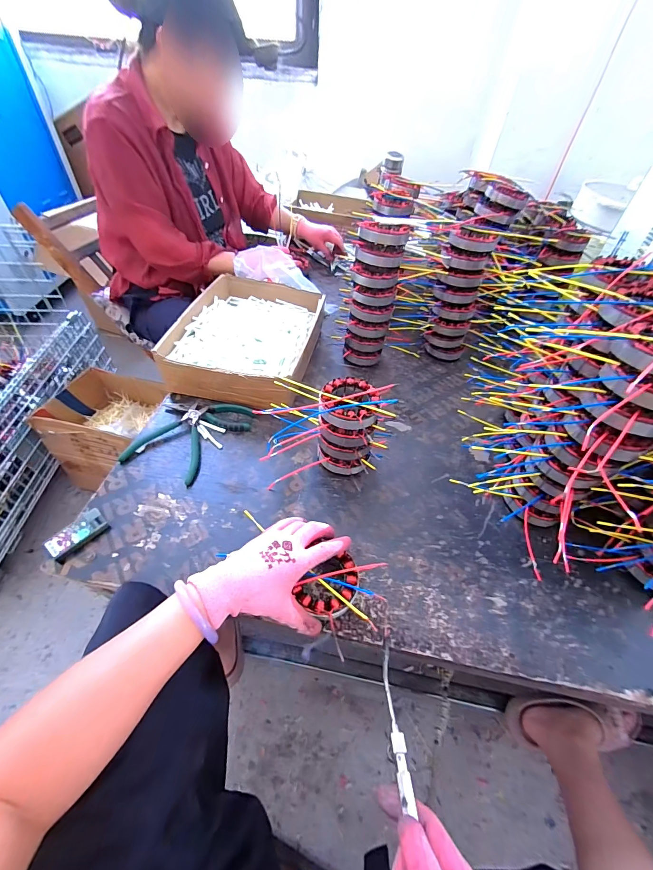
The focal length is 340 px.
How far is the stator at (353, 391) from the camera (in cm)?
48.5
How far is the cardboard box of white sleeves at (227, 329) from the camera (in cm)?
69.4
